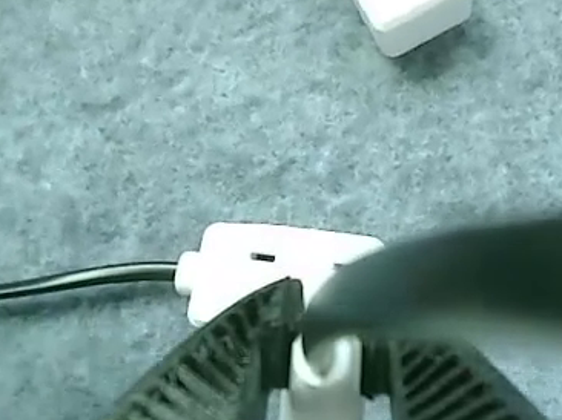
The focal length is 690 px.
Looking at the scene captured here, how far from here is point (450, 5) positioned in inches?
7.14

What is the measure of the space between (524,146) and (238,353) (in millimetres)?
112

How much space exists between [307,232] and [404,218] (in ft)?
0.105

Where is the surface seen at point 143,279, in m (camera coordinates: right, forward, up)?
(-0.038, 0.202, -0.019)

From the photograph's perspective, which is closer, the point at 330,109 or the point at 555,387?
the point at 555,387

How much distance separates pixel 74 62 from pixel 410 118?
0.106 metres

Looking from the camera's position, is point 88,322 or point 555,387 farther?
point 88,322

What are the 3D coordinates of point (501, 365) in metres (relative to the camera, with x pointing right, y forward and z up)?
(0.057, 0.178, -0.041)

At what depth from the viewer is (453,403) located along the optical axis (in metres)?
0.095

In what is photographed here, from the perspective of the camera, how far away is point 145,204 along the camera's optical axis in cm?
20.8

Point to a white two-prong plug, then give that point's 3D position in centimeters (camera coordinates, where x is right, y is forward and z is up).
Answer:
[323, 399], at (0.7, 11.2, -3.0)

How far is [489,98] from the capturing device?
0.190 metres

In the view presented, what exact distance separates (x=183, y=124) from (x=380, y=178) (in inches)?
2.39

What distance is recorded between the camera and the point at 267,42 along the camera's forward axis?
209mm

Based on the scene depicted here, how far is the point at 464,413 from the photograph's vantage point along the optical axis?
9.3cm

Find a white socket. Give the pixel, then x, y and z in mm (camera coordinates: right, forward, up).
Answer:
(272, 261), at (-2, 171, -12)

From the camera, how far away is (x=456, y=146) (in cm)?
18.9

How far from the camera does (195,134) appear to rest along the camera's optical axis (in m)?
0.207

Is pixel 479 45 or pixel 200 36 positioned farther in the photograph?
pixel 200 36
